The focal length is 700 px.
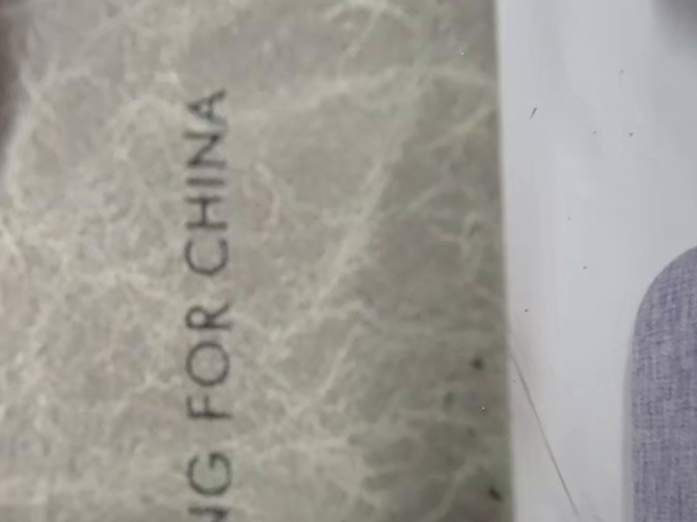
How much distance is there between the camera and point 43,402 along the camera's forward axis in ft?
0.21

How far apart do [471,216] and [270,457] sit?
0.03 meters

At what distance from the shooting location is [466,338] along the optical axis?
0.243 feet

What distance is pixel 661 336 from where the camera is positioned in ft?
0.70

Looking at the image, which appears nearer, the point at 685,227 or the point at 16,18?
the point at 16,18

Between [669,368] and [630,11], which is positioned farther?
[630,11]

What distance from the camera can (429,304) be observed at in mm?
74

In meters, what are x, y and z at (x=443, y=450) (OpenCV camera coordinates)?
(0.009, 0.018, 0.071)

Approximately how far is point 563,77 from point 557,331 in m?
0.09

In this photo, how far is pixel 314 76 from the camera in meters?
0.08

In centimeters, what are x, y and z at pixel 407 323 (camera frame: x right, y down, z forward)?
(0.5, 0.6, 7.3)

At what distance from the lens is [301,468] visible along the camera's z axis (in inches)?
2.64

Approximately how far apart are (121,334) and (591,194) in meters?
0.24

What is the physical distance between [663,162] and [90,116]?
0.23 meters

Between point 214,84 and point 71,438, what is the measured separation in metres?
0.04

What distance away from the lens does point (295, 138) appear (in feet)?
0.25

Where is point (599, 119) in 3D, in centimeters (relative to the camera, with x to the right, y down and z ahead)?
(8.4, -4.4, 28.2)

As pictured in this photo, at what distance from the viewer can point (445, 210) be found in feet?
0.25

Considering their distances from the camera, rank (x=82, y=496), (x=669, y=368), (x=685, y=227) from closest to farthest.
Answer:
1. (x=82, y=496)
2. (x=669, y=368)
3. (x=685, y=227)

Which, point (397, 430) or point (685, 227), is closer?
point (397, 430)

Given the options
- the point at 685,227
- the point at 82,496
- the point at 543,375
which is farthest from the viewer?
the point at 543,375

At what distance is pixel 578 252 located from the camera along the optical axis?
0.28 metres
